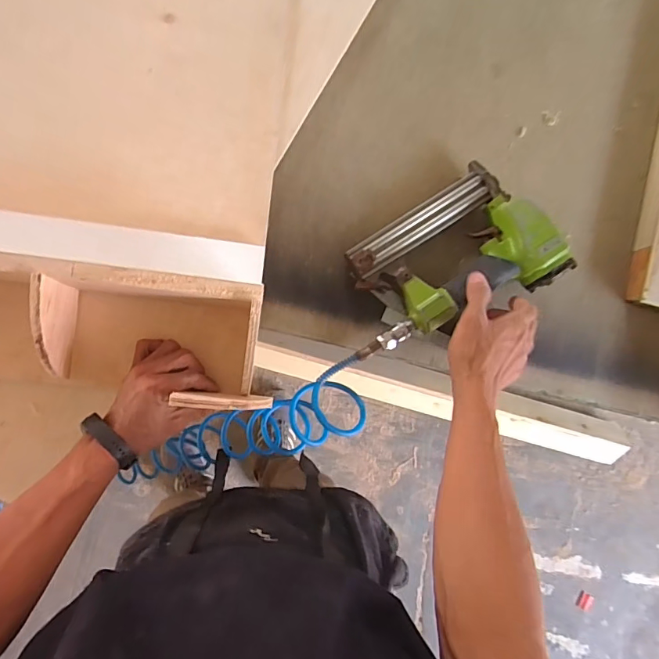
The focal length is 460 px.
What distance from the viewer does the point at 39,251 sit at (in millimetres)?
483

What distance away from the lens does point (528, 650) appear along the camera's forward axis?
1.059 ft

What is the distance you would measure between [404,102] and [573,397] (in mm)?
432

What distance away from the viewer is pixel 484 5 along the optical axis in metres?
0.632

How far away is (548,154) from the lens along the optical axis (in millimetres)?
636

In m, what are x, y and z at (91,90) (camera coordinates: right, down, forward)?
(-0.272, -0.270, 0.525)

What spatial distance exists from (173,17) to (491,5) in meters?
0.394

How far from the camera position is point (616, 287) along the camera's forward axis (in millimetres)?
642

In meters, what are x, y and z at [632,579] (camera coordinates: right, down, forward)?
(0.985, 0.823, 1.528)

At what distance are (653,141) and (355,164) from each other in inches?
15.11

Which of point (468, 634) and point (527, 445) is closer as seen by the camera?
point (468, 634)

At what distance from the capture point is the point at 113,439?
439mm

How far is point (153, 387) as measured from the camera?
43.5 centimetres

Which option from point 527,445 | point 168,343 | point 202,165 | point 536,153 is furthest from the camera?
point 527,445

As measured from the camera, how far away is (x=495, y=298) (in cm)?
61.1

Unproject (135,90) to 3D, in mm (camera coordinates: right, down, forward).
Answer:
(-223, -270, 530)

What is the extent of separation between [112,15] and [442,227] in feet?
1.474

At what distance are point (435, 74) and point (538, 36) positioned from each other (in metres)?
0.146

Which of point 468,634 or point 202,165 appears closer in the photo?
point 468,634

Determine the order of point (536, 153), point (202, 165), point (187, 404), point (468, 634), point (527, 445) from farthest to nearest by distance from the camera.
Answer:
point (527, 445) → point (536, 153) → point (202, 165) → point (187, 404) → point (468, 634)

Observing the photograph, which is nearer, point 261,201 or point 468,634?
point 468,634

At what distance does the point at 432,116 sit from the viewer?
2.012 feet

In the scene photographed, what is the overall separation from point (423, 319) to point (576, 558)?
53.65 inches
